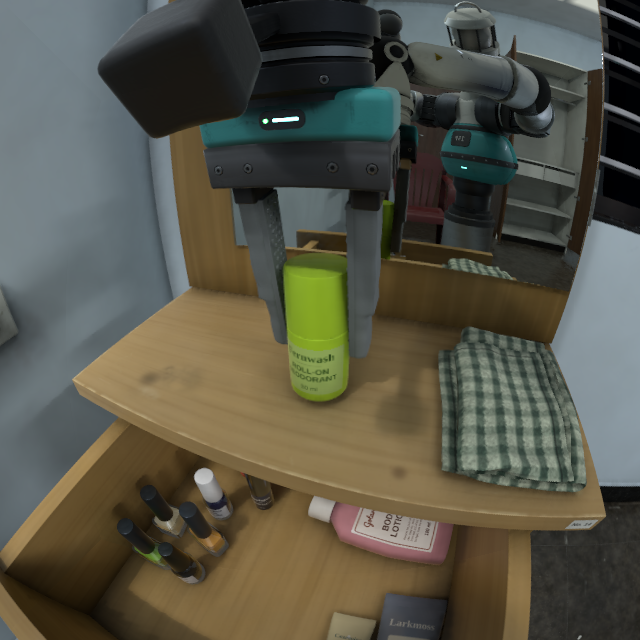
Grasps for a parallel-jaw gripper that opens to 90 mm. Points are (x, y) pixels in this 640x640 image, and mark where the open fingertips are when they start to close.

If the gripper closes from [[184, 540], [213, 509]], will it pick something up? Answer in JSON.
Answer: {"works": true}

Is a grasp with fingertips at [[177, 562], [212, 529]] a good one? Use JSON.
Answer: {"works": false, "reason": "slips"}

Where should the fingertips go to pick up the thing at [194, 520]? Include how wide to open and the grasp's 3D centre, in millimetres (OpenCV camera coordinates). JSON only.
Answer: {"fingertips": [[187, 542], [216, 512]], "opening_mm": 39, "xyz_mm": [-102, 179, 227]}

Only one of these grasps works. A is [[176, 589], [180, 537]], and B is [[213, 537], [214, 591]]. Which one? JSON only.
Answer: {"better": "A", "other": "misses"}

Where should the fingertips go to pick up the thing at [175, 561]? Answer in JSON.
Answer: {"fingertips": [[167, 579], [196, 547]]}

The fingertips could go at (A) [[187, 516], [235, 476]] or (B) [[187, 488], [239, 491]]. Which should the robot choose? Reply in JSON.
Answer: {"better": "B", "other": "blocked"}

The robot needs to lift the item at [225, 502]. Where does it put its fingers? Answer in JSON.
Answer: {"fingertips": [[187, 490], [238, 497]]}

